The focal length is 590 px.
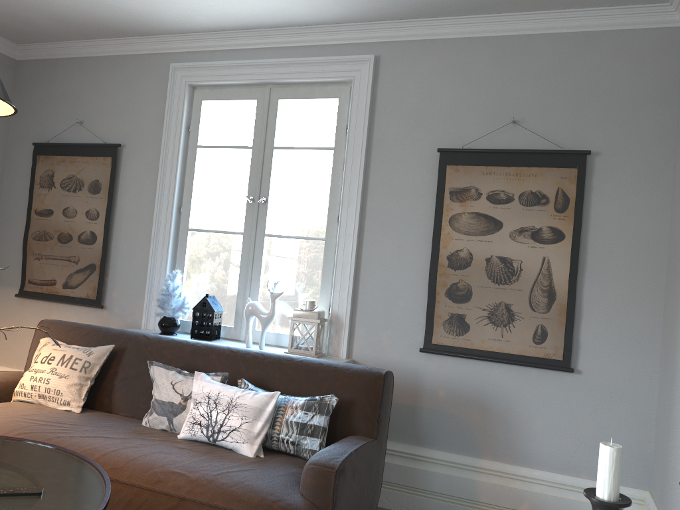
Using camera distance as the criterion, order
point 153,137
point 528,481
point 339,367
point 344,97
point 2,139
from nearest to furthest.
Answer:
point 339,367 → point 528,481 → point 344,97 → point 153,137 → point 2,139

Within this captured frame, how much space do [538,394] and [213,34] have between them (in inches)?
115

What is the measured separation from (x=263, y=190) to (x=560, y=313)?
1900 mm

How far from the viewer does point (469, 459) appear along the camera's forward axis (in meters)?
3.13

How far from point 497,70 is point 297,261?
1.60 metres

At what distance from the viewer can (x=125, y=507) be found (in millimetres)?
2267

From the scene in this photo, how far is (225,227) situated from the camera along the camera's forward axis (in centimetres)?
381

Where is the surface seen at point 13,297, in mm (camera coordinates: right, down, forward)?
(-2399, 338, 4329)

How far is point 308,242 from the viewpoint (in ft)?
11.8

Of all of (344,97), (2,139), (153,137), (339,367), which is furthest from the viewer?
(2,139)

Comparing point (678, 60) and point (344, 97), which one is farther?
point (344, 97)

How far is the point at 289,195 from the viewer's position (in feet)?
12.1

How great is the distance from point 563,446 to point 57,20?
399 centimetres

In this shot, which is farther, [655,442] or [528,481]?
[528,481]

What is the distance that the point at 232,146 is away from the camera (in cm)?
384

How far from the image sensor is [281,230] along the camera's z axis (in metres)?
3.67

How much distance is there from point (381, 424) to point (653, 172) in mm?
1831

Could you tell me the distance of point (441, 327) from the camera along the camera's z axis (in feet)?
10.6

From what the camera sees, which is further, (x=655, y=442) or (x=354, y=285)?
(x=354, y=285)

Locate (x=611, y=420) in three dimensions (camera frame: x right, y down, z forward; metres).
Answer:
(1.35, 0.84, 2.93)

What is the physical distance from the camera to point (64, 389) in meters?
3.02

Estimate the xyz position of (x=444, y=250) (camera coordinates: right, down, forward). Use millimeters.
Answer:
(574, -6, 3232)

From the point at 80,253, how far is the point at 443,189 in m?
2.55
